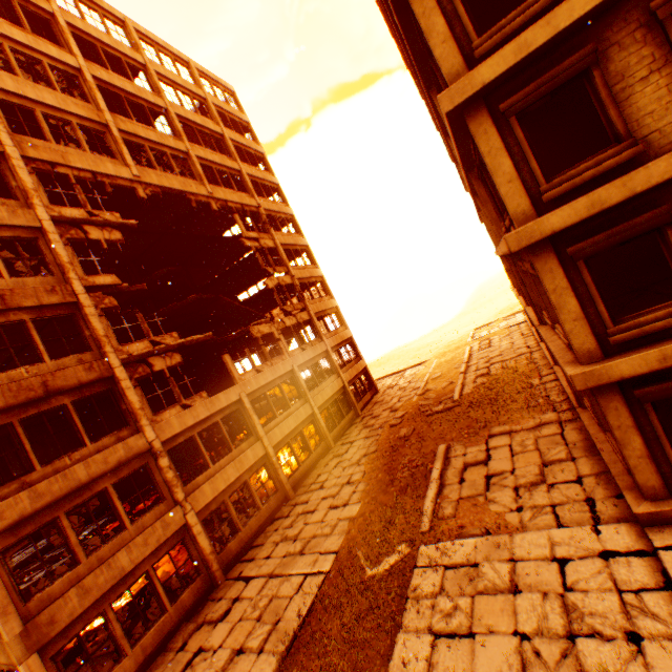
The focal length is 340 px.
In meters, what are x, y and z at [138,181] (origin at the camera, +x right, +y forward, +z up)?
(-9.90, 16.81, 7.75)

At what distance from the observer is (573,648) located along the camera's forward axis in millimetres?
5449

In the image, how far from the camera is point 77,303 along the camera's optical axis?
1233 cm

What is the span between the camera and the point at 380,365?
52.1 metres

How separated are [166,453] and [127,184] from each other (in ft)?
42.2

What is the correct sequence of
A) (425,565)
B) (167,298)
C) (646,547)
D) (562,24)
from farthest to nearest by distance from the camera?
1. (167,298)
2. (425,565)
3. (646,547)
4. (562,24)

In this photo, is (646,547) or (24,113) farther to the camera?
(24,113)

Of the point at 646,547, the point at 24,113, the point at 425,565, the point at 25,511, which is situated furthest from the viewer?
the point at 24,113

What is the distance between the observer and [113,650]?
1049cm

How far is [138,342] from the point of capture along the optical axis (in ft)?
44.8

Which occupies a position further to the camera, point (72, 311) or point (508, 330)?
point (508, 330)

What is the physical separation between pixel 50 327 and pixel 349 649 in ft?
51.8

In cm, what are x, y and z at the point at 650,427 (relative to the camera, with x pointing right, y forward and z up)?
(634, 677, -185)

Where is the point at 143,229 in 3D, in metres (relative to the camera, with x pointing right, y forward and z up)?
(-12.45, 21.72, 6.89)

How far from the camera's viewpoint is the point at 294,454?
18.6 meters

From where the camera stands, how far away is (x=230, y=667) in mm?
8633

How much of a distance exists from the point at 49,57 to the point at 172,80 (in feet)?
28.8

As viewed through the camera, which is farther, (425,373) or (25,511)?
(425,373)

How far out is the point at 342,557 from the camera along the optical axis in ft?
35.3

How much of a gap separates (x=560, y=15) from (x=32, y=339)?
15651 mm

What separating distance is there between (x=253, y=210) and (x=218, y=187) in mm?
3052

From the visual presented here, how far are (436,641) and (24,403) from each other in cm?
1236

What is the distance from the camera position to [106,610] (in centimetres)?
974
